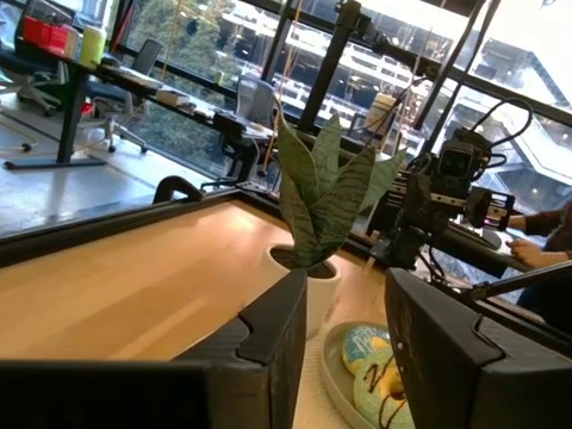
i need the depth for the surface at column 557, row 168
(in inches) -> 111.2 inches.
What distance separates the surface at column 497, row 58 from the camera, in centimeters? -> 283.5 centimeters.
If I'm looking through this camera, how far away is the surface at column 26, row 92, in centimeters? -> 446.5 centimeters.
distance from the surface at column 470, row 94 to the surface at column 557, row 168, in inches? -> 34.8 inches.
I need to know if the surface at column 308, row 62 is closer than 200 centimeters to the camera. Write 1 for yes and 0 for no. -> 0
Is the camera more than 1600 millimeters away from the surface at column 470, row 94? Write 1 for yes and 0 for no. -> 1
